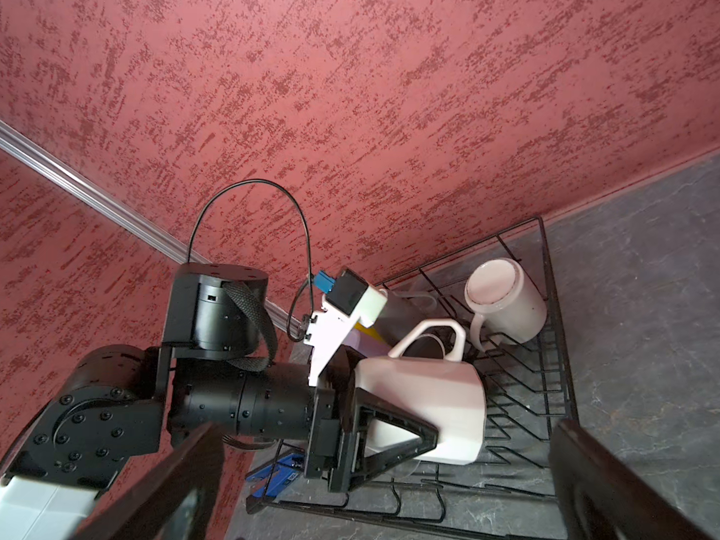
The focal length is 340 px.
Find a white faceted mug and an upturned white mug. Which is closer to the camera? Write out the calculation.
White faceted mug: at (426, 393), depth ≈ 28.0 cm
Upturned white mug: at (504, 299), depth ≈ 40.9 cm
Depths: 28.0 < 40.9
Answer: white faceted mug
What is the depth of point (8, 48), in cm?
55.2
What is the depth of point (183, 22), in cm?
46.6
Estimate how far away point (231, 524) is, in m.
0.697
